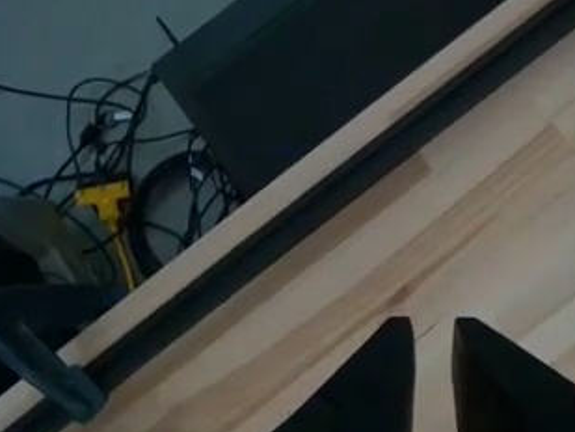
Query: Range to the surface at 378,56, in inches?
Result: 30.0 inches
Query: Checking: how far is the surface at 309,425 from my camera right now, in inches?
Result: 2.6 inches
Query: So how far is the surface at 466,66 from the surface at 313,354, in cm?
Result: 20.5 centimetres
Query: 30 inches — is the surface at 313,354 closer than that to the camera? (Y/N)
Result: Y
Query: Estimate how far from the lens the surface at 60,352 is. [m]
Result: 0.407 metres
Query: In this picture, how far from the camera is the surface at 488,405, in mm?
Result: 77 millimetres
